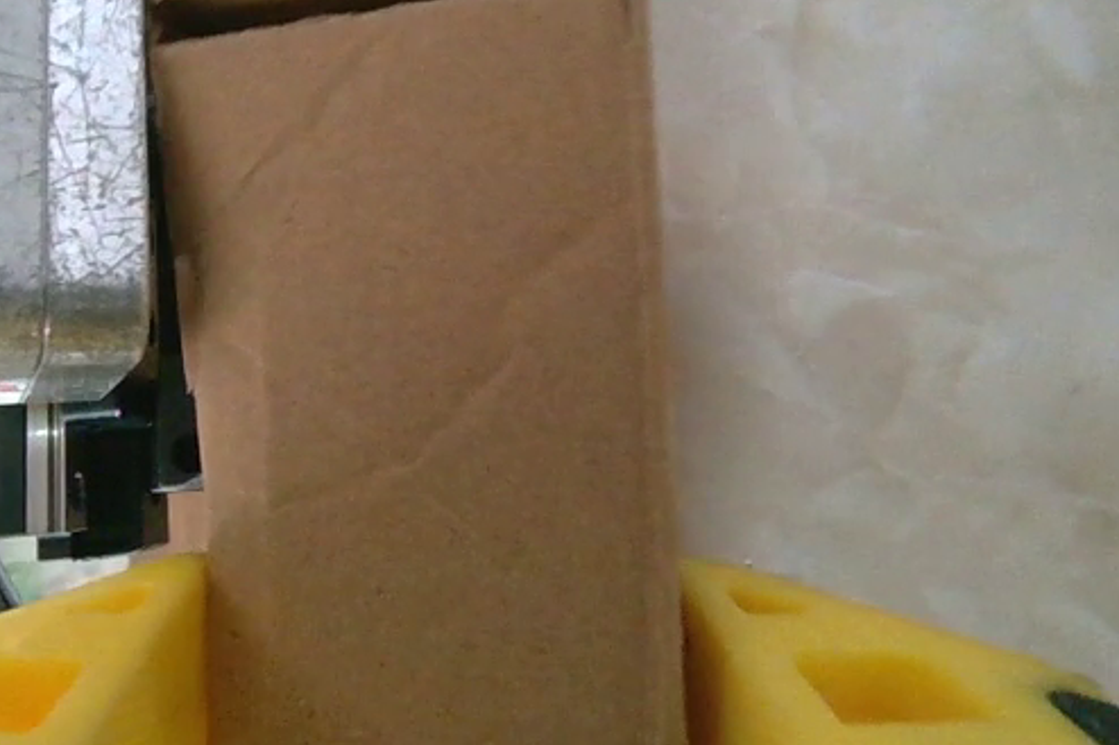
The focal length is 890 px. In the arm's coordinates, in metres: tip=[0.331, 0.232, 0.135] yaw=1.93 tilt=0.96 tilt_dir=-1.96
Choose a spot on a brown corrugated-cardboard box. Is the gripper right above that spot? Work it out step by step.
Brown corrugated-cardboard box: at (413, 170)
Where the gripper would land: (441, 602)
Gap right in the picture ≈ 0.014 m (measured parallel to the ground, though from here the point appears left of the landing spot)
Gap up in the picture ≈ 0.041 m
Picture right, in the arm's axes = (cos(yaw), sin(yaw)) = (cos(1.93), sin(1.93)) = (-0.352, 0.936)
Picture up, in the arm's axes = (-sin(yaw), cos(yaw)) = (-0.936, -0.352)
Move = gap right × picture right + gap up × picture up = 0.014 × (-0.352, 0.936) + 0.041 × (-0.936, -0.352) = (-0.043, -0.001) m
Target = tip + move = (0.331, 0.232) + (-0.043, -0.001) = (0.288, 0.231) m
Length of the move = √((-0.043)² + (-0.001)²) = 0.043 m
Lined up (within 0.02 m)? 0.043 ≥ 0.02, so no
